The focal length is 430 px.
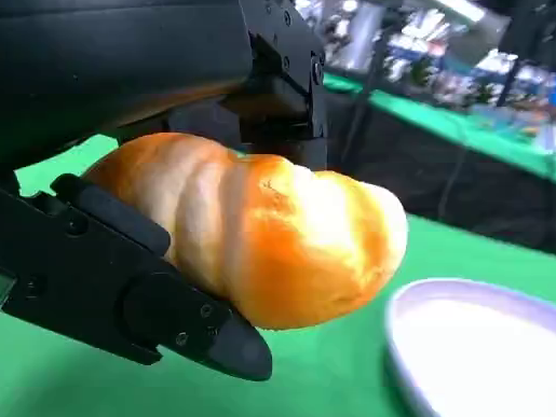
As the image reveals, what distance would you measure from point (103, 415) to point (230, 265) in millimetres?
109

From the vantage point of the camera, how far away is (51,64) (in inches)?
2.21

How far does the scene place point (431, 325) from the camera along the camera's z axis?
27.5 cm

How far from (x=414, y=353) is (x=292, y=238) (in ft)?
0.596

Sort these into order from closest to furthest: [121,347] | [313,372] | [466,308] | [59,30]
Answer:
[59,30]
[121,347]
[313,372]
[466,308]

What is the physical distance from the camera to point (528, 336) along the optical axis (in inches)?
11.55

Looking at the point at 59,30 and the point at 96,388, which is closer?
the point at 59,30

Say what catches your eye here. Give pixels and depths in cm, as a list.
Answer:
- roll (255,236): 10.0 cm

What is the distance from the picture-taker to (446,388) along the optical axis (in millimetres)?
231

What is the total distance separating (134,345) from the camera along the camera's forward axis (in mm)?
89

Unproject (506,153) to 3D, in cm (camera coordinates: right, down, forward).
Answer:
(48.2, -11.7, 90.9)

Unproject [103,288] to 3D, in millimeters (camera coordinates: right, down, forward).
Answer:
(-35, 16, 83)

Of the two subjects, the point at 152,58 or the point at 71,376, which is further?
the point at 71,376

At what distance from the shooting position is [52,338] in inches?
7.64

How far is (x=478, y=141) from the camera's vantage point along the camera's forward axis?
92.4 centimetres

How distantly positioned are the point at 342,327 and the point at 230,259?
0.183 m

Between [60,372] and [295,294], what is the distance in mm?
133

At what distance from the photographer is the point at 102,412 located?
0.545 feet
